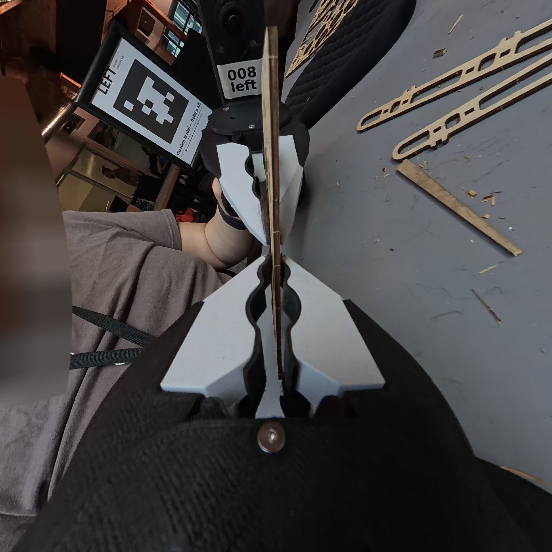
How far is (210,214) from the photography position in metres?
2.910

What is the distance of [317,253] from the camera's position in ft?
0.663

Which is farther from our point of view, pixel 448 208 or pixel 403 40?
pixel 403 40

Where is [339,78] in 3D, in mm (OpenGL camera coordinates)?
(69, 215, -252)

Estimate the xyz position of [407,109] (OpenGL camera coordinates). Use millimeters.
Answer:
(100, 127, -177)

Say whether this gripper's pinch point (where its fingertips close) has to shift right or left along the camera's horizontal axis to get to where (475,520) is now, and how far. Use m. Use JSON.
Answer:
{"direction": "right", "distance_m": 0.036}

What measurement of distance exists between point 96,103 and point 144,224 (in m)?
0.449

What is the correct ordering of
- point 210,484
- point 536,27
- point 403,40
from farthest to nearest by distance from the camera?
point 403,40 > point 536,27 > point 210,484

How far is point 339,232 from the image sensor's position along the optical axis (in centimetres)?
19.0

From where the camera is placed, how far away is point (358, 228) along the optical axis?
176 mm

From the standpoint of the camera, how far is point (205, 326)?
0.275 ft

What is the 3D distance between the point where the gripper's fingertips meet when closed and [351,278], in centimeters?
5.8

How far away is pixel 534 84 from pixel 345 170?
0.118m

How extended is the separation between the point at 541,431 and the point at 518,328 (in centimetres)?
3.5

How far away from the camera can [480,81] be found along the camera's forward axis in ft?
0.466

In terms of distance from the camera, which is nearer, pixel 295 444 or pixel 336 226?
pixel 295 444

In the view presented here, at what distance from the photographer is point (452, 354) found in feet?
0.345

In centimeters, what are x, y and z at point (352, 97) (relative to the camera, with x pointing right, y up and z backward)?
(8.2, 19.3, -24.9)

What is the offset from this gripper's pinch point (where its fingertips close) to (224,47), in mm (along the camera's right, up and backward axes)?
(-37, 158, -21)

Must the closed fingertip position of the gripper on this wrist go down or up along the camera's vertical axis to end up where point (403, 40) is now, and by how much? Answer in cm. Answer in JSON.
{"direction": "up", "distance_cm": 20.7}

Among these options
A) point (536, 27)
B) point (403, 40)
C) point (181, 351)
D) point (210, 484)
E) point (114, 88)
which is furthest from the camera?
point (114, 88)

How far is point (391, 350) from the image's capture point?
74 millimetres

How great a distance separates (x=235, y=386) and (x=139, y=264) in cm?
32.0

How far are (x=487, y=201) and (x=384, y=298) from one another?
0.069m

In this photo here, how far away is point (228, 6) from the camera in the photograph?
0.152 m

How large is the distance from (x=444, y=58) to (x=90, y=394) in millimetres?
431

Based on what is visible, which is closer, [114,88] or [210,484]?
[210,484]
